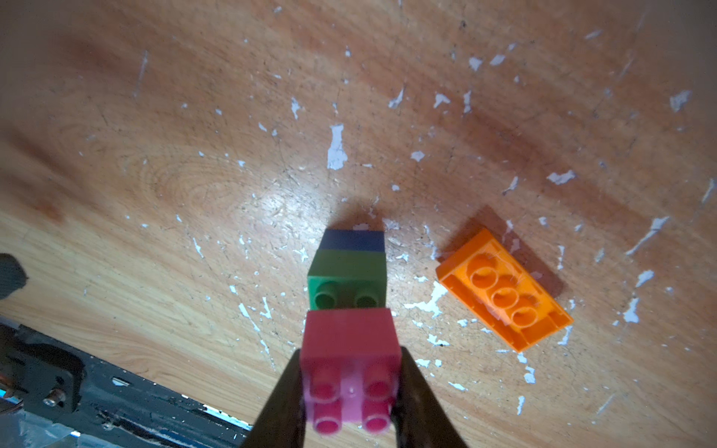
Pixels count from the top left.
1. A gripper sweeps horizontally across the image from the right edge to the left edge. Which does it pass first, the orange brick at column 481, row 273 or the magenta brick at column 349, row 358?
The orange brick.
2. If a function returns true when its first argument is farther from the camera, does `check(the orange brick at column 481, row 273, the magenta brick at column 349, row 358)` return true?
Yes.
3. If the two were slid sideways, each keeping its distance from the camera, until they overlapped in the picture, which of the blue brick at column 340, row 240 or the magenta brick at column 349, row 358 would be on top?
The magenta brick.
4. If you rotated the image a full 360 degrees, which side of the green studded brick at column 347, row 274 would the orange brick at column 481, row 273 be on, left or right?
Right.
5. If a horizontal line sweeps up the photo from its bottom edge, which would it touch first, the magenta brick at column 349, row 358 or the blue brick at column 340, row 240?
The magenta brick.
